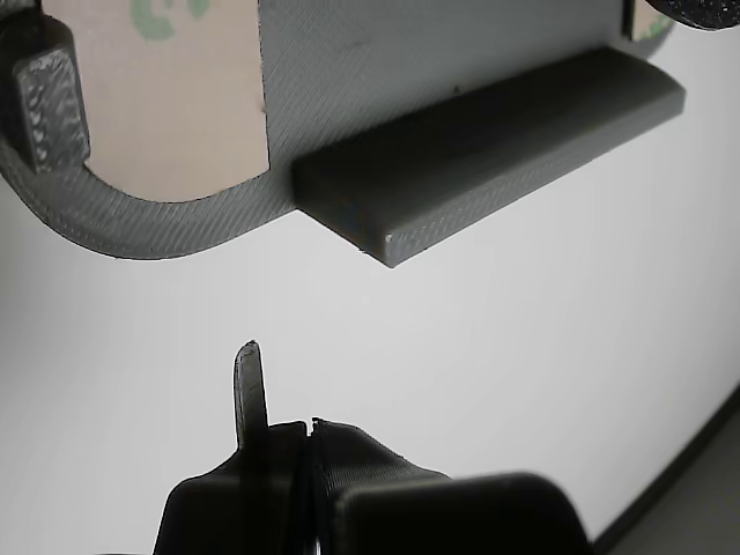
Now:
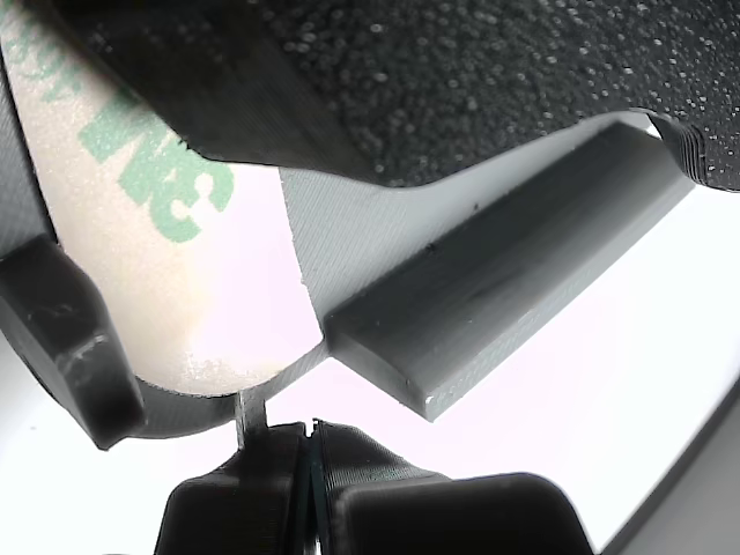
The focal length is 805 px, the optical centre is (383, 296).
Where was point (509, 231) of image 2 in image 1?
[488, 112]
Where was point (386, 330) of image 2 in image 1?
[353, 175]
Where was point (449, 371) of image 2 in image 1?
[412, 214]
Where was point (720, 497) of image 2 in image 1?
[704, 518]
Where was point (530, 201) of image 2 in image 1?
[512, 93]
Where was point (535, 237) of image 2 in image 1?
[515, 119]
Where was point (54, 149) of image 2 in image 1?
out of view
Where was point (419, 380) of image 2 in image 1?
[379, 218]
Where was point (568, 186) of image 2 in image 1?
[552, 86]
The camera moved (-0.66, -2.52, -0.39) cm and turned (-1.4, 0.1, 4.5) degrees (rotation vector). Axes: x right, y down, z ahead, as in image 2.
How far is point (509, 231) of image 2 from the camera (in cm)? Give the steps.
Same point in image 1: (488, 112)
Lens distortion: small
Corrected for the turn = (488, 112) rotated by (1.4, -0.1, -4.5) degrees = (472, 84)
Disparity in y = 84 − 231 = -147 px
Pixels from centre = 84 − 296 = -212 px
Depth = (focal length × move down − pixels from centre × move ahead) ÷ disparity = (805 × (-2.52) − (-212) × (-0.39)) ÷ (-147) = (-2028.6 − 82.68) ÷ (-147) = -2111.28 ÷ (-147) = 14.4 cm
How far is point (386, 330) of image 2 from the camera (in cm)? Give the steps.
Same point in image 1: (353, 175)
Lens distortion: small
Corrected for the turn = (353, 175) rotated by (1.4, -0.1, -4.5) degrees = (341, 158)
Disparity in y = 158 − 330 = -172 px
Pixels from centre = 158 − 296 = -138 px
Depth = (focal length × move down − pixels from centre × move ahead) ÷ disparity = (805 × (-2.52) − (-138) × (-0.39)) ÷ (-172) = (-2028.6 − 53.82) ÷ (-172) = -2082.42 ÷ (-172) = 12.1 cm
